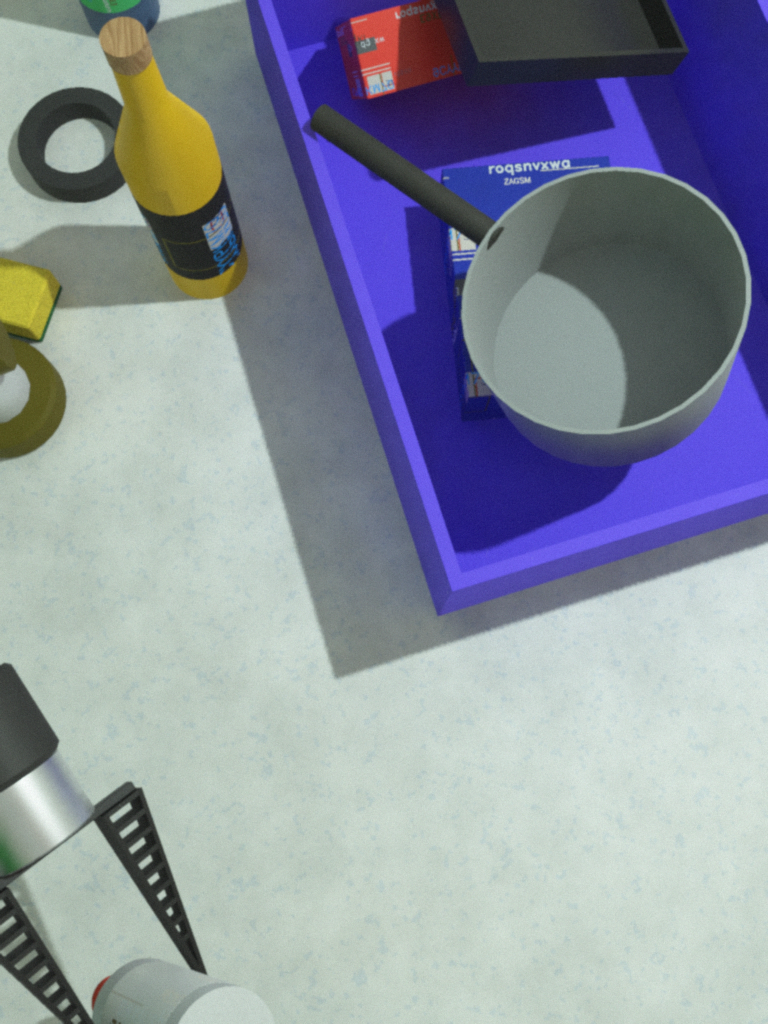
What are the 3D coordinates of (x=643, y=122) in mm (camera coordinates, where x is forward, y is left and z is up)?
(912, -259, 388)

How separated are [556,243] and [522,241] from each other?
45mm

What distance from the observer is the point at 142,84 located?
2.006 feet

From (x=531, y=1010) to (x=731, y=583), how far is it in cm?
39.6

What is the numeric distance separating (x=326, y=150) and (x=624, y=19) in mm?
298

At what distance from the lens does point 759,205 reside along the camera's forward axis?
0.832 m

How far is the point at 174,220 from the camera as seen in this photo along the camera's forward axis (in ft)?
2.404

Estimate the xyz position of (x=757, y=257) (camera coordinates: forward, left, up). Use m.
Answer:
(0.860, -0.351, 0.239)

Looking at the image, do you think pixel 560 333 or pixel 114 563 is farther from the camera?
pixel 114 563

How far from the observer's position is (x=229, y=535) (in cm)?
82.3

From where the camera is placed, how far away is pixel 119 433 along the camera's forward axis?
843 millimetres

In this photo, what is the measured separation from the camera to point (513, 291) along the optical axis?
776mm

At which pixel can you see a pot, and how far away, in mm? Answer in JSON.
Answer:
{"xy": [590, 301], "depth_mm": 764}

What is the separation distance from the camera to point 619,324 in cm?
75.4

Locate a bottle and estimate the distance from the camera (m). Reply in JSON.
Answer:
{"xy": [173, 170], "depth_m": 0.679}

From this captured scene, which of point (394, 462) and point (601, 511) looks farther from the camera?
point (601, 511)

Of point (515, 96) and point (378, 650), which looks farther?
point (515, 96)

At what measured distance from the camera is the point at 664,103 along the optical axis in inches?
36.08

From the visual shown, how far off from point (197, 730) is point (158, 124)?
19.00 inches
